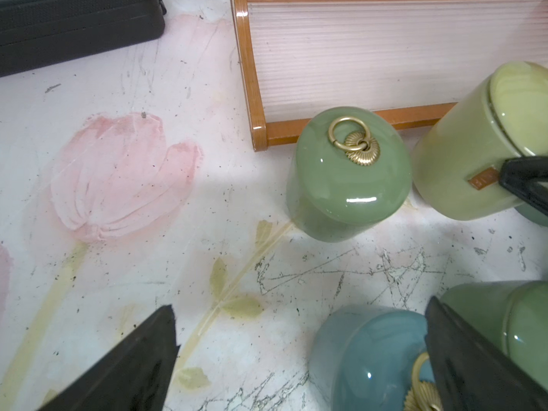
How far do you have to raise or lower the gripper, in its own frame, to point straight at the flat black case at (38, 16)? 99 mm up.
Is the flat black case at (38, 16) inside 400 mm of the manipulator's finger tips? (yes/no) Yes.
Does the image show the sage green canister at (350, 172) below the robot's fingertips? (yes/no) No.
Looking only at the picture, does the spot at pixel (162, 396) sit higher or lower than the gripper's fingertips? Lower.
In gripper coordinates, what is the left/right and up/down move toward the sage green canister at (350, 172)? 27 mm right / 23 mm up.
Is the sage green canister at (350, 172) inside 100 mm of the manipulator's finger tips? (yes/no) Yes.
